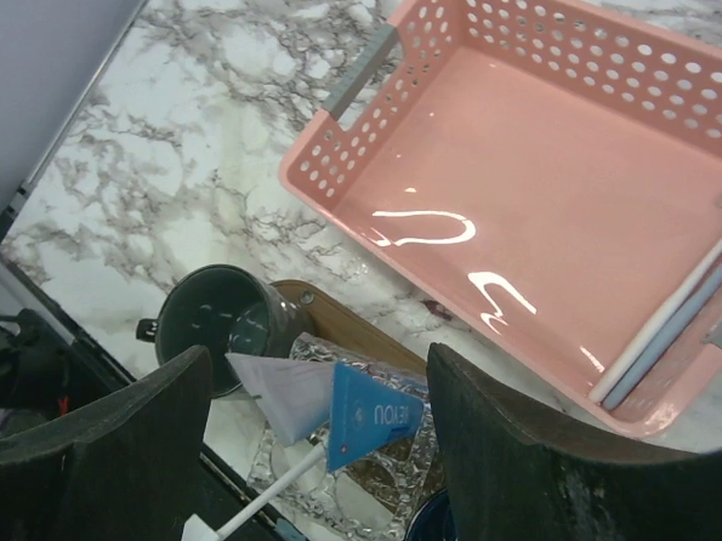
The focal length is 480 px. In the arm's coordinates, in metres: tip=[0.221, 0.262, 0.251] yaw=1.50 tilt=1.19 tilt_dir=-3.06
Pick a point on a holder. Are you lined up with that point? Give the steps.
Holder: at (407, 485)
Spot straight below the gripper: (401, 387)
Gap right in the image ≈ -0.006 m
Gap up in the image ≈ -0.050 m
Image right, in the arm's axes = (cos(yaw), sin(yaw)) = (cos(1.50), sin(1.50)) = (0.071, 0.997)
Image up, in the arm's axes = (-sin(yaw), cos(yaw)) = (-0.997, 0.071)
Move = gap right * image right + gap up * image up = -0.006 * (0.071, 0.997) + (-0.050) * (-0.997, 0.071) = (0.049, -0.010) m
Target = tip + move = (0.221, 0.262) + (0.049, -0.010) = (0.270, 0.252) m
Distance to move = sqrt(0.049^2 + (-0.010)^2) = 0.050 m
Lined up (within 0.02 m)? 0.050 >= 0.02, so no
